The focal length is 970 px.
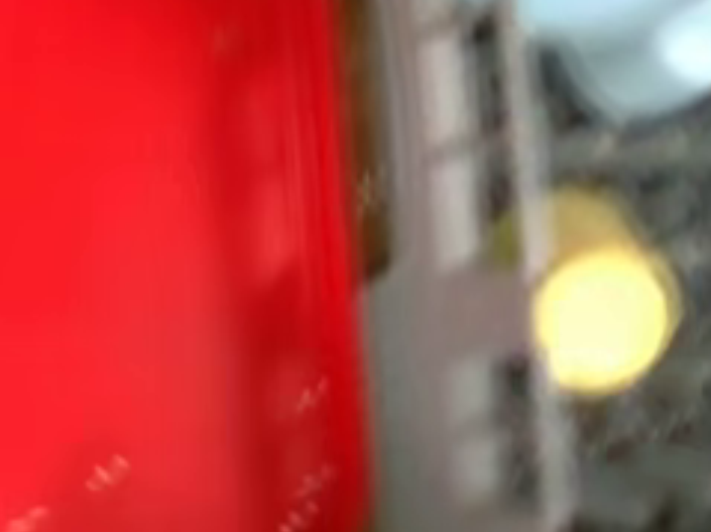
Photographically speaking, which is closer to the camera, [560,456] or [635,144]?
[560,456]

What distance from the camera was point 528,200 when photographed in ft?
1.195

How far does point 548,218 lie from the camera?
1.354ft

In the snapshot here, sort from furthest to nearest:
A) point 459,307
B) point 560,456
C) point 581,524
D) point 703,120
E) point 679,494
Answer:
1. point 703,120
2. point 679,494
3. point 581,524
4. point 459,307
5. point 560,456

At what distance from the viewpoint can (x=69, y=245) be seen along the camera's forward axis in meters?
0.361

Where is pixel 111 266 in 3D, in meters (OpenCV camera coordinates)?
(-0.094, 0.000, 0.369)

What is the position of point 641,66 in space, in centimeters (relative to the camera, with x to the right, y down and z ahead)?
(12.9, -9.0, 44.2)

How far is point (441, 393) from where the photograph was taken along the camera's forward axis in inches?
15.55

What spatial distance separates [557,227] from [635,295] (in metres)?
0.042

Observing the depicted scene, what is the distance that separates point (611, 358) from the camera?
0.398 meters

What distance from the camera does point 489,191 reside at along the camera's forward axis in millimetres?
383

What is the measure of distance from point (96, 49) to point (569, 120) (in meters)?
0.233

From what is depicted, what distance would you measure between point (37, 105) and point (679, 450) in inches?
14.10

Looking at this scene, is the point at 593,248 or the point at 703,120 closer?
the point at 593,248

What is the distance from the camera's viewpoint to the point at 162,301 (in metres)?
0.380

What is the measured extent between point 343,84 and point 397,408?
14.3 centimetres

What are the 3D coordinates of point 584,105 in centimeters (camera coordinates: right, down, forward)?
(11.3, -7.9, 48.0)

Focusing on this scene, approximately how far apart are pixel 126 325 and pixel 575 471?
0.232 m

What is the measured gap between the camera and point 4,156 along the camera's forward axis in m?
0.349

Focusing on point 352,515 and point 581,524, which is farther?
point 581,524

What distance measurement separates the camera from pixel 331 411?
0.418 meters

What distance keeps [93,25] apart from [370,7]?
12.5cm

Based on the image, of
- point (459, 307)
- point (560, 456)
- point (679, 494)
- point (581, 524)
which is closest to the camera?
point (560, 456)
